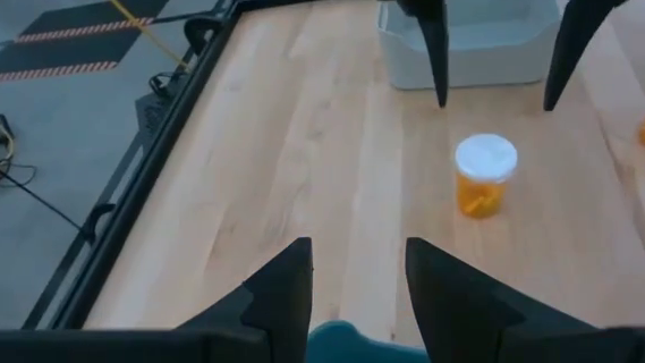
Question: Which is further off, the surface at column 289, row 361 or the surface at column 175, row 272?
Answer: Looks like the surface at column 175, row 272.

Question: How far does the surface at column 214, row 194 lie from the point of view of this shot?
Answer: Maybe 16.4 inches.

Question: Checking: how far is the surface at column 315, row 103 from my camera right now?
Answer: Roughly 18.5 inches from the viewpoint.

